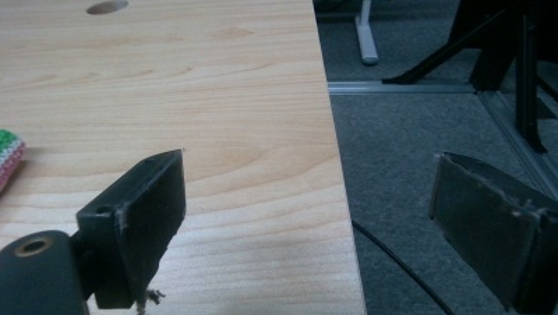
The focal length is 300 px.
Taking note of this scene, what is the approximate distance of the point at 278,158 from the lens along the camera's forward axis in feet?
0.561

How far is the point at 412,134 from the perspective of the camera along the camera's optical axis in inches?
41.97

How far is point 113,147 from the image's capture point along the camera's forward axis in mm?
185

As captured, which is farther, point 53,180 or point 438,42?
point 438,42

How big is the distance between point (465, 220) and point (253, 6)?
0.333m

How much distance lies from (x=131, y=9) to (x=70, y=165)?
0.264m

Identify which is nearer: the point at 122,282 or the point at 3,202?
the point at 122,282

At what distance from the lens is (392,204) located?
34.20 inches

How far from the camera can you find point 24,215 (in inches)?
5.99

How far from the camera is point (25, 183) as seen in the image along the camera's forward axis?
6.61 inches

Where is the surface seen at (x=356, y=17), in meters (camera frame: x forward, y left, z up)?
(1.741, -0.448, 0.813)

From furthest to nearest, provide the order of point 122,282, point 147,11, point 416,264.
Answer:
point 416,264 > point 147,11 > point 122,282

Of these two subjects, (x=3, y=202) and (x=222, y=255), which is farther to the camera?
(x=3, y=202)

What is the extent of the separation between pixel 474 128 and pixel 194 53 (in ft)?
3.633

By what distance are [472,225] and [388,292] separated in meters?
0.728

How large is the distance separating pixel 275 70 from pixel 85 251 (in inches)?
7.85

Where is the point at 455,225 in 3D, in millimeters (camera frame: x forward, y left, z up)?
(82, -48, -18)

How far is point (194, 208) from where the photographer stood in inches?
5.90

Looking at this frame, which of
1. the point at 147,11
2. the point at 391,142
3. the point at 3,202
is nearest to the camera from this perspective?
the point at 3,202

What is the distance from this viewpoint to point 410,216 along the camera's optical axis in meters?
0.836

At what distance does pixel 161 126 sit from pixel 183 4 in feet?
0.764

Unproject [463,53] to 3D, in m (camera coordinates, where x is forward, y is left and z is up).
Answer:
(1.405, -0.864, 0.486)

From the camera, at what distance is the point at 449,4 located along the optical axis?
188.7 cm
